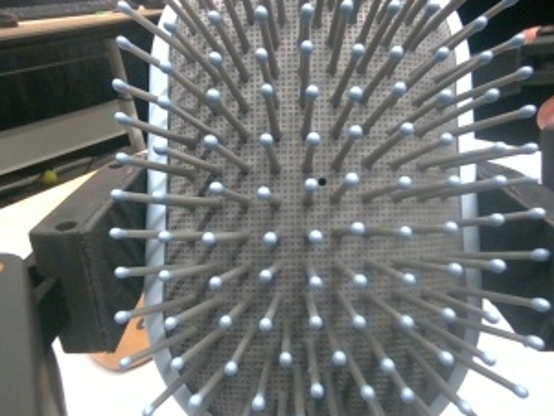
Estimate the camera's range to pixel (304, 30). 9.0 cm.
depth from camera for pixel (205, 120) 9.6 cm.
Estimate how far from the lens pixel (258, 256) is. 9.1 cm.
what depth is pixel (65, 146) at 167.4 cm.
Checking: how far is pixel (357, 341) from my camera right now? 9.0 cm.
